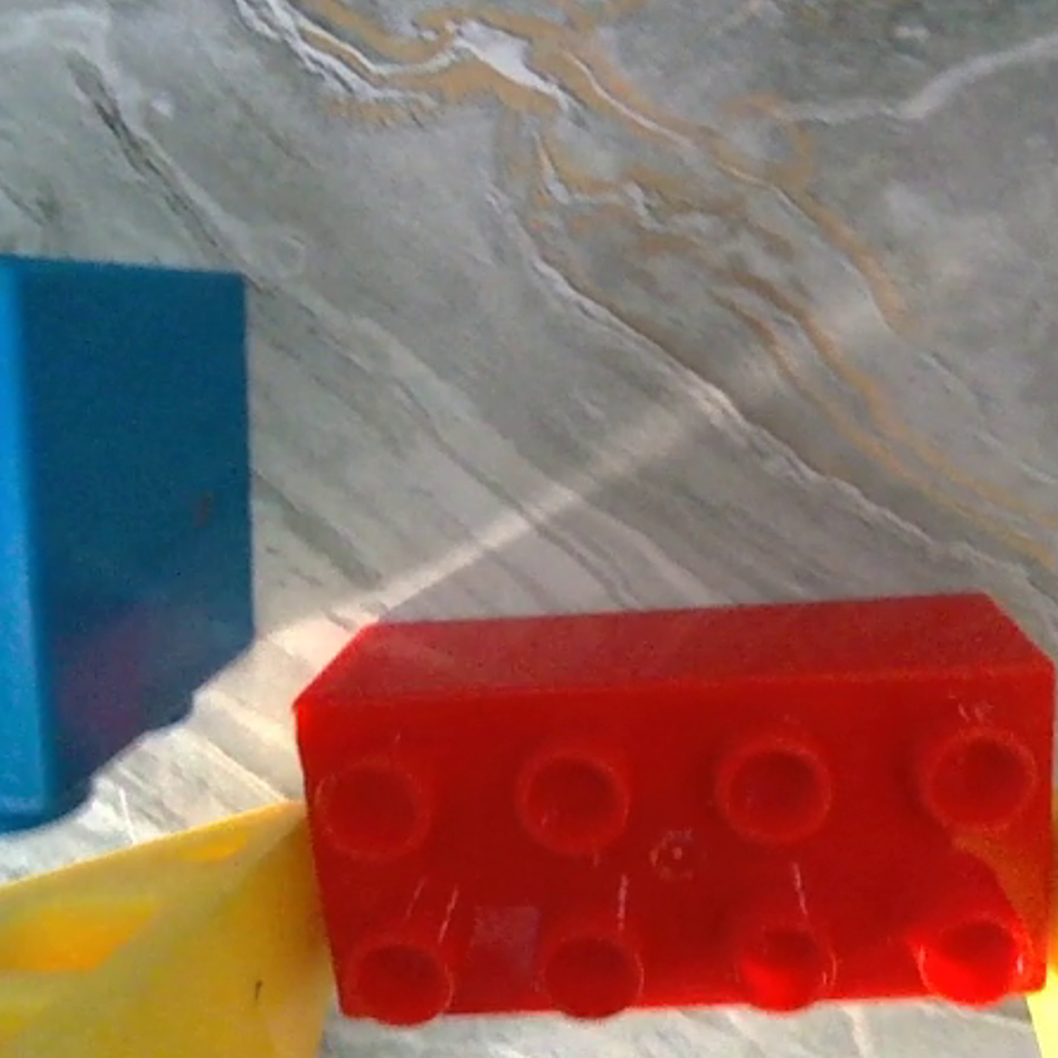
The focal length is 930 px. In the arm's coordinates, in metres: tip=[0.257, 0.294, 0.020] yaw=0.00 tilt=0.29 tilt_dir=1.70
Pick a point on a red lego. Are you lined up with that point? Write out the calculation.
Red lego: pixel (782, 808)
Where the gripper would land: (676, 840)
Gap right in the image ≈ 0.009 m
Gap up in the image ≈ 0.012 m
Image right, in the arm's axes = (cos(yaw), sin(yaw)) = (cos(0.00), sin(0.00)) = (1.000, 0.000)
Image up, in the arm's axes = (-sin(yaw), cos(yaw)) = (0.000, 1.000)
Move = gap right * image right + gap up * image up = 0.009 * (1.000, 0.000) + 0.012 * (0.000, 1.000) = (0.009, 0.012) m
Target = tip + move = (0.257, 0.294) + (0.009, 0.012) = (0.266, 0.306) m
Distance to move = sqrt(0.009^2 + 0.012^2) = 0.015 m
Lined up (within 0.02 m)? 0.015 < 0.02, so yes
